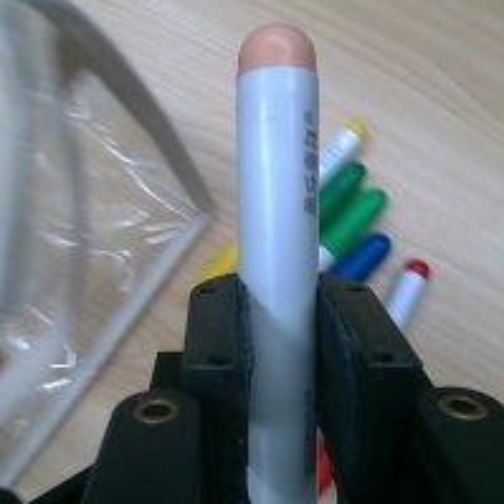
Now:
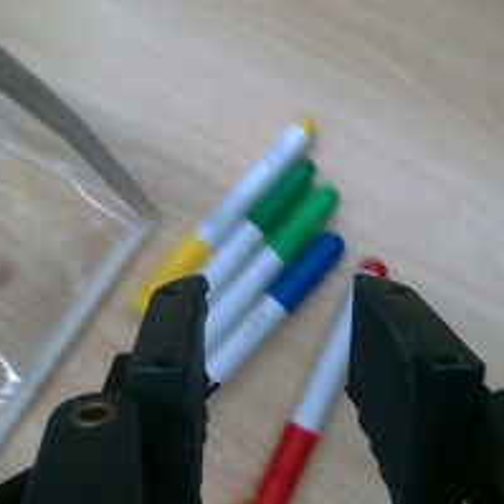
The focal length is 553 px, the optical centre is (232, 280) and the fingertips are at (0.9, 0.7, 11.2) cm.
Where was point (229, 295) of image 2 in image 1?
[283, 288]
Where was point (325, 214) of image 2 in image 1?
[374, 215]
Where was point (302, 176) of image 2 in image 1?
[354, 178]
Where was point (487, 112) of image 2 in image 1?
out of view
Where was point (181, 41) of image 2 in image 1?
[239, 43]
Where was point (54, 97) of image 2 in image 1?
[156, 103]
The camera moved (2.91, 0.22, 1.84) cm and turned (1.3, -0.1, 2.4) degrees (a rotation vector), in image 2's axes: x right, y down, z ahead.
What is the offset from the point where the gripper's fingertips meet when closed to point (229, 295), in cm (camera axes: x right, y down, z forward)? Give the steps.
Match in image 1: (283, 288)
Lens distortion: small
With the camera's turn undone = (283, 288) rotated by (-1.3, 0.1, -2.4) degrees = (285, 298)
Parallax in x = 285 - 229 = 56 px
Pixels from centre = 285 - 232 = 53 px
Depth = (focal length × move right - pixels from centre × move ahead) / parallax = (553 × 2.91 - 53 × 1.84) / 56 = (1609.23 - 97.52) / 56 = 1511.71 / 56 = 27.0 cm
Right of the camera = (x - centre x) × depth / focal length = (229 - 232) × 27.0 / 553 = -0.1 cm
Down from the camera = (y - centre y) × depth / focal length = (295 - 280) × 27.0 / 553 = 0.7 cm
Offset = (right, down, depth) - fingertips = (-0.1, 0.7, 27.0) - (0.9, 0.7, 11.2) = (-1.0, 0.0, 15.8) cm
If I closed now, would that point be between the fingertips? no
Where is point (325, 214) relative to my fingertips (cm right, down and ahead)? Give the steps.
Match in image 1: (374, 215)
Lens distortion: small
With the camera's turn undone = (374, 215) rotated by (-1.3, 0.1, -2.4) degrees = (372, 222)
Parallax in x = 372 - 325 = 47 px
Pixels from centre = 372 - 232 = 140 px
Depth = (focal length × move right - pixels from centre × move ahead) / parallax = (553 × 2.91 - 140 × 1.84) / 47 = (1609.23 - 257.6) / 47 = 1351.63 / 47 = 28.8 cm
Right of the camera = (x - centre x) × depth / focal length = (325 - 232) × 28.8 / 553 = 4.8 cm
Down from the camera = (y - centre y) × depth / focal length = (214 - 280) × 28.8 / 553 = -3.4 cm
Offset = (right, down, depth) - fingertips = (4.8, -3.4, 28.8) - (0.9, 0.7, 11.2) = (3.9, -4.1, 17.6) cm
If I closed now, would that point be between the fingertips? no
